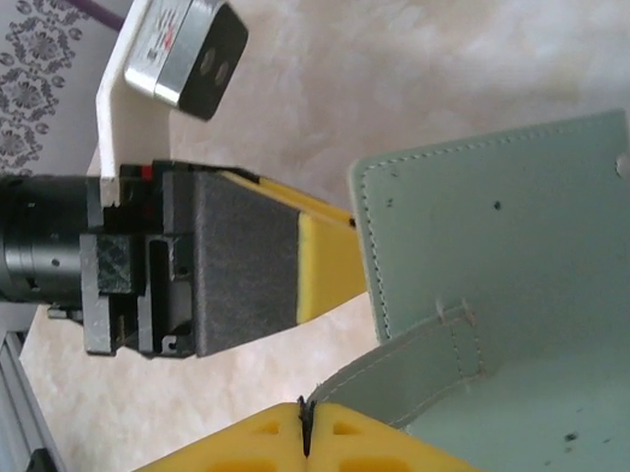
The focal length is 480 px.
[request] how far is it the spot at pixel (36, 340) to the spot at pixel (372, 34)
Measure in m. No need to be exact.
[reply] 0.51 m
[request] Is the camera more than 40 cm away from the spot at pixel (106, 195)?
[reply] No
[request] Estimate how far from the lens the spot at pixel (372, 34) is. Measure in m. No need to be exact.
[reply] 0.29 m
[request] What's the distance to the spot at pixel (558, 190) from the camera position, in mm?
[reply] 119 mm
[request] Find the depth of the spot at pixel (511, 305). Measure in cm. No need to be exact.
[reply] 12 cm
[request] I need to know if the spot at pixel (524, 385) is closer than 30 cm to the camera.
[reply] Yes
